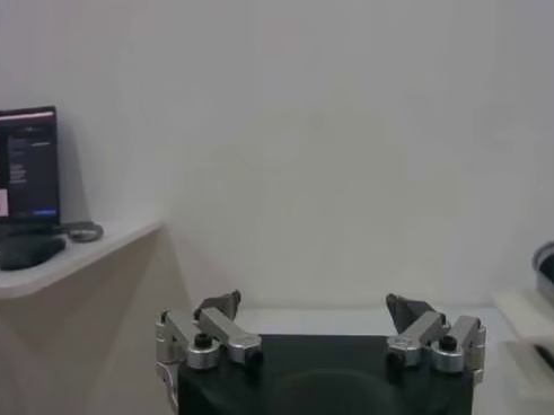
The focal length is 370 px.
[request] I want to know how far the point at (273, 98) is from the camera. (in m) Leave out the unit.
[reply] 0.724
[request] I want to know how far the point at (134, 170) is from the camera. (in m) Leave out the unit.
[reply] 0.825
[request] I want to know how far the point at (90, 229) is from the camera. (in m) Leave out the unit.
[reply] 0.703
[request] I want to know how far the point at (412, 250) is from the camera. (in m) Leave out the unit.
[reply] 0.711
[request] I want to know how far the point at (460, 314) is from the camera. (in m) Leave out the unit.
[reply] 0.675
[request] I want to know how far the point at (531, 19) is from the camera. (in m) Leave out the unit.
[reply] 0.595
